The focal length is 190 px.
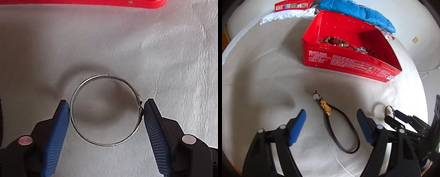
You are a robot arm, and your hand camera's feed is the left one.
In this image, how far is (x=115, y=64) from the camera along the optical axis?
0.151 meters

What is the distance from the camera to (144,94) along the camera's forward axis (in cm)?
14.0

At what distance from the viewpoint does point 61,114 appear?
10.7 cm

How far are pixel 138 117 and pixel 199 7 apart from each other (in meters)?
0.113

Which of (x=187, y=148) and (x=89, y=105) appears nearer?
(x=187, y=148)

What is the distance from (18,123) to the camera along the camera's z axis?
0.503 ft

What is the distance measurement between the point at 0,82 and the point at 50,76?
59mm

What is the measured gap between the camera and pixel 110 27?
161 mm

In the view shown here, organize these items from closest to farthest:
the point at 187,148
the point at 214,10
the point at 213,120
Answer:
the point at 187,148 → the point at 213,120 → the point at 214,10

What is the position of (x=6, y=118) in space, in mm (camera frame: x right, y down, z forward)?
(-93, 31, 157)

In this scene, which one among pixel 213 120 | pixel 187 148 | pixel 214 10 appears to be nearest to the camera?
pixel 187 148

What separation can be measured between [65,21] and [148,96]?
10.5 cm

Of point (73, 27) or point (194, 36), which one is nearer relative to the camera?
point (194, 36)

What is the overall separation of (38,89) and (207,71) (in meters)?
0.140

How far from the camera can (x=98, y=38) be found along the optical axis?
16.1cm

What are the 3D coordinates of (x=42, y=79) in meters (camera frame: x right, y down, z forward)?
(-0.057, -0.006, 0.160)

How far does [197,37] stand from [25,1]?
7.30 inches

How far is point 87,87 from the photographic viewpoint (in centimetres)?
15.0

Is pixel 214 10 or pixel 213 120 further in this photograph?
pixel 214 10

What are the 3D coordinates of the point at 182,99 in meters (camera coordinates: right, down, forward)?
(0.053, 0.009, 0.134)

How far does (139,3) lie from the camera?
156mm

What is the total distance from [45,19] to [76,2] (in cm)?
3.7

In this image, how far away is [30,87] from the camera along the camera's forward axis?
160 millimetres
